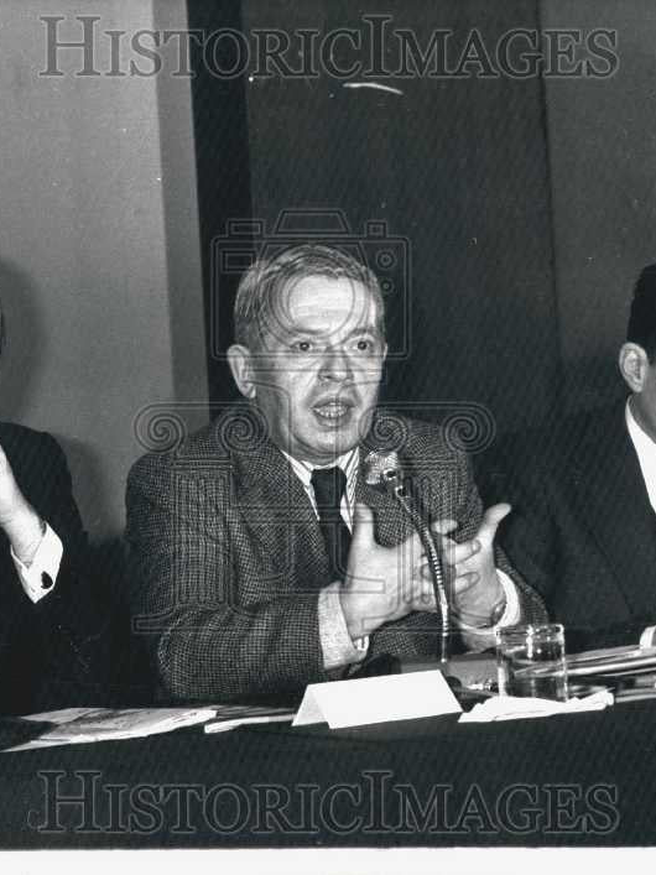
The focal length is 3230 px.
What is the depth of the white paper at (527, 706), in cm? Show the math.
Edges: (461, 713), (614, 702)
Real size ≈ 15.4 cm
Size in pixels = √((614 - 461)² + (713 - 702)²) = 153 px
Depth = focal length × real size / size in pixels = 3230 × 15.4 / 153 = 325.1 cm
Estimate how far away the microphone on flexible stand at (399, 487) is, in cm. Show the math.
Edges: (370, 449), (452, 645)
Real size ≈ 23.3 cm
Size in pixels = √((452 - 370)² + (645 - 449)²) = 212 px
Depth = focal length × real size / size in pixels = 3230 × 23.3 / 212 = 355.0 cm
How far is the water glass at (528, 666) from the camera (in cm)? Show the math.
Edges: (532, 623), (532, 697)
Real size ≈ 7.8 cm
Size in pixels = 697 - 623 = 74 px
Depth = focal length × real size / size in pixels = 3230 × 7.8 / 74 = 340.5 cm
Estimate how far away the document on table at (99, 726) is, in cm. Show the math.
Edges: (6, 750), (217, 710)
Real size ≈ 21.9 cm
Size in pixels = √((217 - 6)² + (750 - 710)²) = 215 px
Depth = focal length × real size / size in pixels = 3230 × 21.9 / 215 = 329.0 cm
